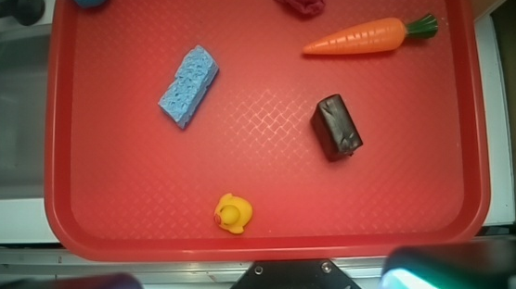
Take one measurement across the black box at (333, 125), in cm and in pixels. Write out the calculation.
Actual span ≈ 4.9 cm
Endpoints: (321, 100), (347, 155)
Apparent span = √((347 − 321)² + (155 − 100)²) = 61 px
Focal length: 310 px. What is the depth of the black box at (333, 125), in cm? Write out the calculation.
Depth = focal length × actual span / apparent span = 310 × 4.9 / 61 = 24.9 cm
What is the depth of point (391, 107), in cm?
28.4
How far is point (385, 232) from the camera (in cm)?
28.0
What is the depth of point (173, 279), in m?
0.272
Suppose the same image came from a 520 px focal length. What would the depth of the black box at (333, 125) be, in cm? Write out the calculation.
Depth = focal length × actual span / apparent span = 520 × 4.9 / 61 = 41.8 cm
